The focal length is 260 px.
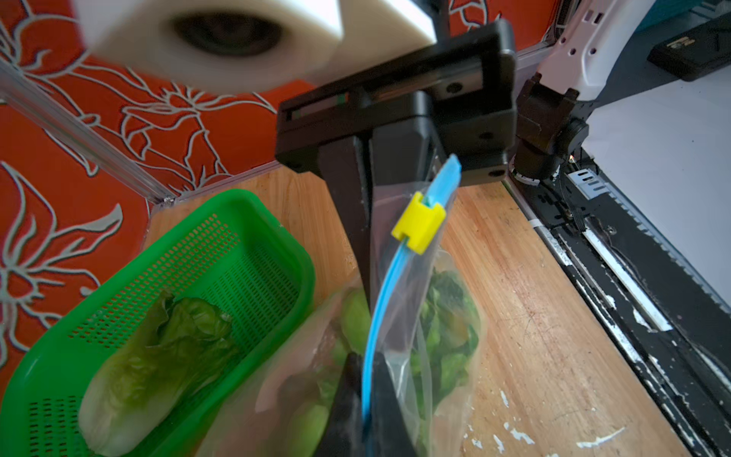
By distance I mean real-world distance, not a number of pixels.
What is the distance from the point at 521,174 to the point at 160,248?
0.575 m

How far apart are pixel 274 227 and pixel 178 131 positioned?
1.297 feet

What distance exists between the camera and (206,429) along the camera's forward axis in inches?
10.18

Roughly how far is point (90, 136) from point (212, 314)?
0.468 m

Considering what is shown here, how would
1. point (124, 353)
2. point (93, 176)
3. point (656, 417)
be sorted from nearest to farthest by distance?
point (656, 417) < point (124, 353) < point (93, 176)

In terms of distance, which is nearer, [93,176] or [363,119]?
[363,119]

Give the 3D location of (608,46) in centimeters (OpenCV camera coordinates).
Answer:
(24.7, -16.9, 26.5)

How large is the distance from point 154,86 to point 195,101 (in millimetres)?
66

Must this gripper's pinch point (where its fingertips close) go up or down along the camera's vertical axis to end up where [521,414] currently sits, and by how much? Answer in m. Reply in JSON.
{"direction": "down", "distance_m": 0.148}

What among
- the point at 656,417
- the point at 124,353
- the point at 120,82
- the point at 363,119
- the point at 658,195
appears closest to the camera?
the point at 363,119

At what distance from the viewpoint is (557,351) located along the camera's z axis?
0.301 meters

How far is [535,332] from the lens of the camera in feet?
1.036

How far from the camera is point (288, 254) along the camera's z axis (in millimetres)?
358

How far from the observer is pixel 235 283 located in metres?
0.435

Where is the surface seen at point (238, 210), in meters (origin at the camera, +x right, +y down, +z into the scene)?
(-0.219, -0.017, 0.427)

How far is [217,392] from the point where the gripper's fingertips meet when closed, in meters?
0.248

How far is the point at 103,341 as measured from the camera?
0.384 m

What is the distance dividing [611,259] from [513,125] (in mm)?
366

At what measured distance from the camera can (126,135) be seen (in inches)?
21.03

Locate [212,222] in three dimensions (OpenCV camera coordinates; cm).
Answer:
(-26.0, 0.2, 42.3)

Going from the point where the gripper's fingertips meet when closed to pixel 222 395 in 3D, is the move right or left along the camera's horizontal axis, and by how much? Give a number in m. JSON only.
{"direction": "left", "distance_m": 0.148}

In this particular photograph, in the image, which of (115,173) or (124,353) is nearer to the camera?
(124,353)

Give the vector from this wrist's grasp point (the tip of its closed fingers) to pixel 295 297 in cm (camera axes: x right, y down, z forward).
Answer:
(-11.6, 6.1, 30.4)

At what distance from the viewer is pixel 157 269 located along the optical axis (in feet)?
1.295

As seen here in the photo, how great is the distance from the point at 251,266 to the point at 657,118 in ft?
2.411

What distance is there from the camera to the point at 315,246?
1.468ft

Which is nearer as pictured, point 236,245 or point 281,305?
point 281,305
